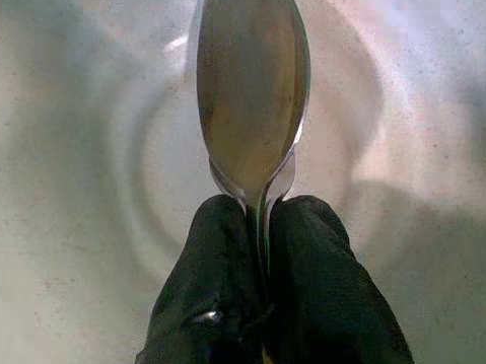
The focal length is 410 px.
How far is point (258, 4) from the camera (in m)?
0.106
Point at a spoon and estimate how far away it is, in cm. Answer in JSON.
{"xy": [254, 72], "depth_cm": 10.4}
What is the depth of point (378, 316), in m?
0.063
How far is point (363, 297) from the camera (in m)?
0.065
